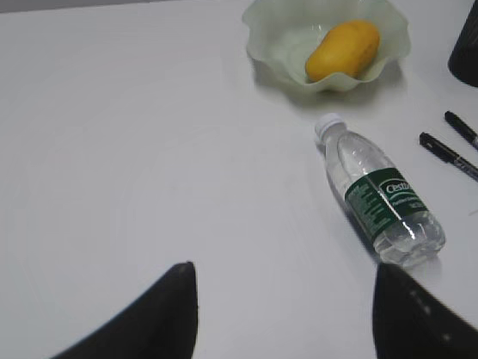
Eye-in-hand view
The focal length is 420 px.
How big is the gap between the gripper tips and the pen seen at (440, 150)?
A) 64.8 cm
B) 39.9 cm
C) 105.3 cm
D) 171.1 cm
B

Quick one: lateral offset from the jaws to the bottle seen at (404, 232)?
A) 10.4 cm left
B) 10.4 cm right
B

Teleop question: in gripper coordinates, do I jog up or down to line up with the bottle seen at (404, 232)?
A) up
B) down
B

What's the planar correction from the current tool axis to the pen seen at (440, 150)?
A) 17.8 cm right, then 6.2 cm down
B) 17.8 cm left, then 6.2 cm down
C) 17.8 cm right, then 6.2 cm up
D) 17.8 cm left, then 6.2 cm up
A

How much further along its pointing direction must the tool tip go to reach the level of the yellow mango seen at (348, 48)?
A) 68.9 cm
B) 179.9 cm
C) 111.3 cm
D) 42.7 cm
D

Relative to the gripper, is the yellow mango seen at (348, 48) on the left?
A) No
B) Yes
A

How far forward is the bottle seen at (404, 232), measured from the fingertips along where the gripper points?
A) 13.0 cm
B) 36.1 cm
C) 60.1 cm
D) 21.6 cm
D

